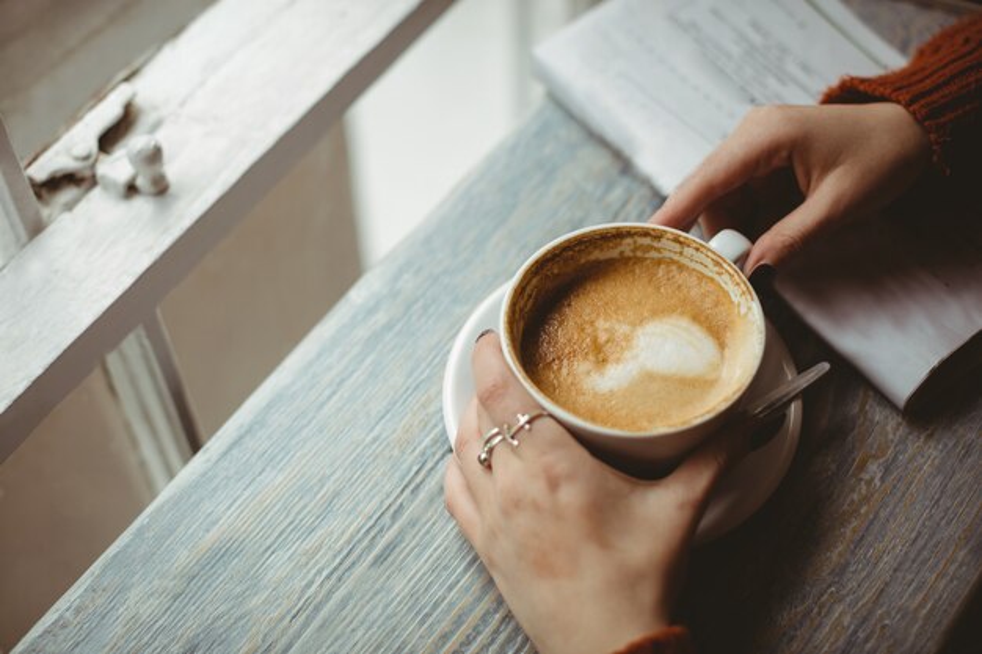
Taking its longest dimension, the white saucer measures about 14.1 cm.
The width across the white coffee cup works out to 9.9 cm.
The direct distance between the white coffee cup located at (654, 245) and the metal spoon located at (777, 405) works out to 8.0 cm.
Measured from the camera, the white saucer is 49.8 cm away.
